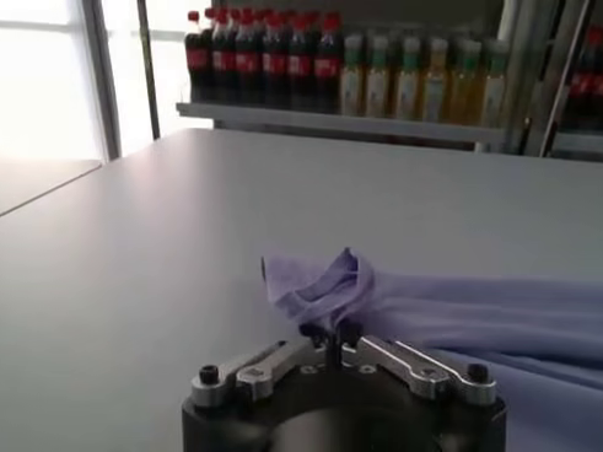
Question: Please identify which of the surface at (505, 204) and the surface at (26, 26) is nearest the camera.
Answer: surface at (505, 204)

Question: Distance, the surface at (26, 26) to the surface at (441, 216) in m? Number only.
Answer: 2.171

Question: Please report the distance between the lens and the surface at (441, 216). Measure in m. Number only.
Answer: 0.382

Question: The surface at (145, 425) is how far from the camera in m? Number only.
Answer: 0.180

Question: The surface at (544, 166) or the surface at (504, 90): which one is farther away from the camera?
Answer: surface at (504, 90)

